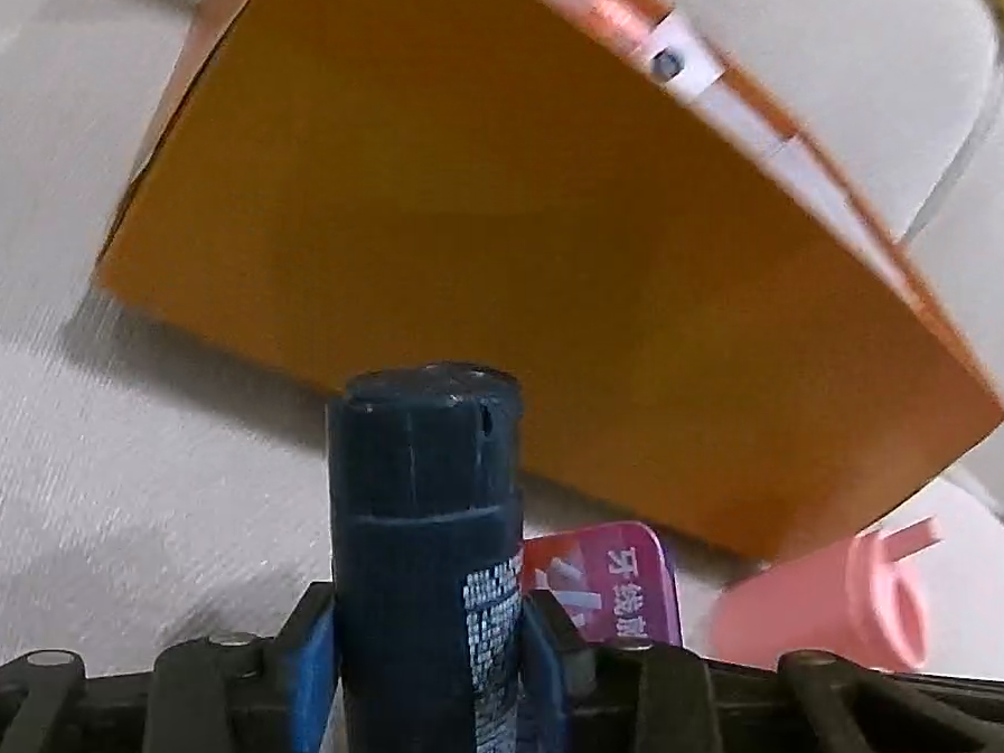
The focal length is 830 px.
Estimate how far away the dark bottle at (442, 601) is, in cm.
12.9
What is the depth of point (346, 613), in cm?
12.5
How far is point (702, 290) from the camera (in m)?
0.196
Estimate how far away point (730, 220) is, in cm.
17.9
